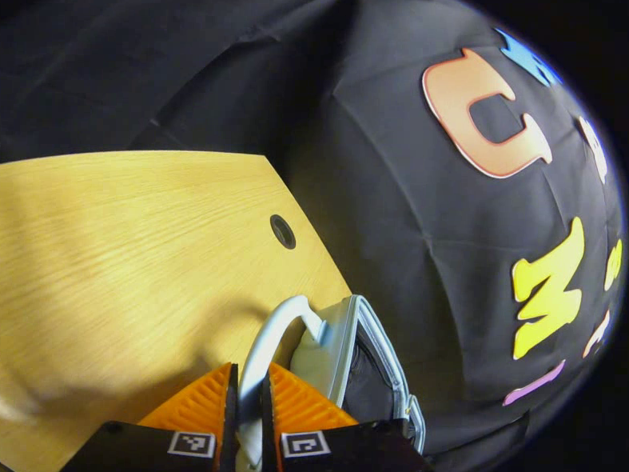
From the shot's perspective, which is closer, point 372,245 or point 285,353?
point 285,353

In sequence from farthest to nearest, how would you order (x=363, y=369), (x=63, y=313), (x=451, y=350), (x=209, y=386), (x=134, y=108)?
1. (x=451, y=350)
2. (x=134, y=108)
3. (x=363, y=369)
4. (x=209, y=386)
5. (x=63, y=313)

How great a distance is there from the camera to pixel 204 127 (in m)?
0.415

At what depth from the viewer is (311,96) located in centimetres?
38.1

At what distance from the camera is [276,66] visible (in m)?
0.359

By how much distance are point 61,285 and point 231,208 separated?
0.178m

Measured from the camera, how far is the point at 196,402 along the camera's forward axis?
7.8cm

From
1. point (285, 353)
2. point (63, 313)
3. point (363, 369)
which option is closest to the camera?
point (63, 313)

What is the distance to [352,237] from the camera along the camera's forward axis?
1.466 feet

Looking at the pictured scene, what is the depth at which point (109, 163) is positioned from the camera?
0.120 m

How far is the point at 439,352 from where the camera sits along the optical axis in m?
0.478

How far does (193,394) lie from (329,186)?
1.295 feet

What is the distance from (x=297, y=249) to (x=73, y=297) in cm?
27.5

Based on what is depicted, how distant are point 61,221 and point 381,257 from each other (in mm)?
446

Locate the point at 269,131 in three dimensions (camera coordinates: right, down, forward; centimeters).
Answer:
(-6.9, -21.2, 41.3)

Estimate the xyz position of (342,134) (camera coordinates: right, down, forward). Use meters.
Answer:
(0.055, -0.193, 0.396)

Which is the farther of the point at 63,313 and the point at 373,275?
the point at 373,275

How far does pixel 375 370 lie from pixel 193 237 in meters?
0.258

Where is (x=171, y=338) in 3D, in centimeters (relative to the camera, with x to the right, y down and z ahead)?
(-7.4, 6.2, 10.8)

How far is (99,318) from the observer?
78 mm

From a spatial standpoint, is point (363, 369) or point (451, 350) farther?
point (451, 350)

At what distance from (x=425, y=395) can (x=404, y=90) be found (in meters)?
0.794

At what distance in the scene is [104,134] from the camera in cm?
31.7
